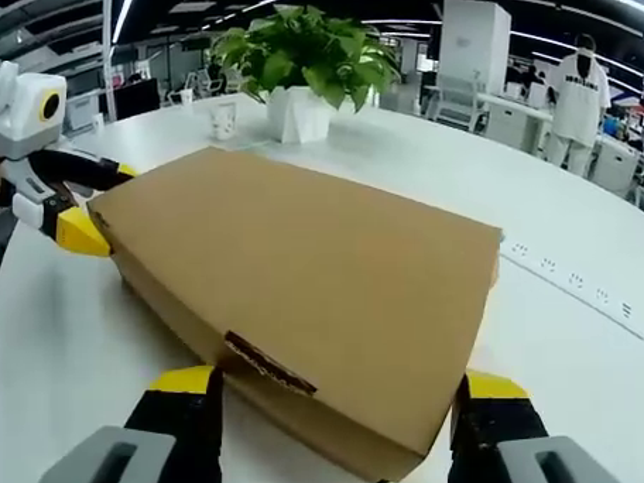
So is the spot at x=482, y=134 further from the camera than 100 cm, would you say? yes
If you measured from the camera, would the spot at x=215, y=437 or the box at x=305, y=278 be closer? spot at x=215, y=437
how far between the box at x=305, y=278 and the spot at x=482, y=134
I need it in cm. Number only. 321.5
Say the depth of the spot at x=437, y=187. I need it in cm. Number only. 44.7
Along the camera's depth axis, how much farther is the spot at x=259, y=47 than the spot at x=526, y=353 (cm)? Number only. 30.7
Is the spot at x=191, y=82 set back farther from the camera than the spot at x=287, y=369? yes
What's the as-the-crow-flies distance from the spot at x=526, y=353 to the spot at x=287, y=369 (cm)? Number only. 20.7
